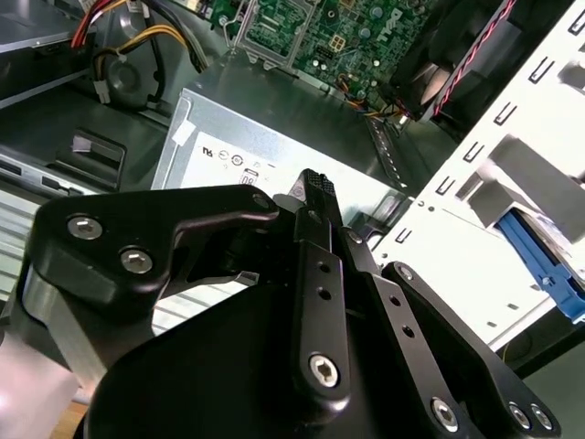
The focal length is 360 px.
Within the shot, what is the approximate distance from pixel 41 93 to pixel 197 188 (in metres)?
0.284

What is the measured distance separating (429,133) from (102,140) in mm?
210

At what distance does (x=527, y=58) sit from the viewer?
0.158 meters

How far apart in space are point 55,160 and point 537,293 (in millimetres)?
541

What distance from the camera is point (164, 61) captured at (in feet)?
1.057

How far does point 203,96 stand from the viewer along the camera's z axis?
189 mm

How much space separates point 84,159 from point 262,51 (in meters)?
0.158

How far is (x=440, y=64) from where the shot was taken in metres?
0.209

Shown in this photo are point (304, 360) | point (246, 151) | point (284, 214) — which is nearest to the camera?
point (304, 360)

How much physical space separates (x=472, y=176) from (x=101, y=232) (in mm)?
342

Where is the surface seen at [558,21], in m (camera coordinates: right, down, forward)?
(0.111, -0.082, 0.149)

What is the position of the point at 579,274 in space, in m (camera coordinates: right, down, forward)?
(0.228, 0.045, 0.283)

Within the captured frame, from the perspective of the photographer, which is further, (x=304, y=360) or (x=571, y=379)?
(x=571, y=379)

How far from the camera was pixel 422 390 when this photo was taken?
0.067m

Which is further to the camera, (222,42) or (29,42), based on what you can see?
(222,42)

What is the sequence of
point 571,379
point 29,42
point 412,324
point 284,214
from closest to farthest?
point 412,324, point 284,214, point 29,42, point 571,379

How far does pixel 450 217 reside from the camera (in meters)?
0.408

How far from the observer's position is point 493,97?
171mm

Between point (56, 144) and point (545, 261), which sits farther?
point (545, 261)

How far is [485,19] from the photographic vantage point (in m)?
0.183

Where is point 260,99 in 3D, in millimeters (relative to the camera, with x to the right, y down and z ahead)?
(-20, -75, 228)

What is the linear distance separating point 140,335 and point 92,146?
7.07 inches

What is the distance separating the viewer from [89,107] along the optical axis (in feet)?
1.052
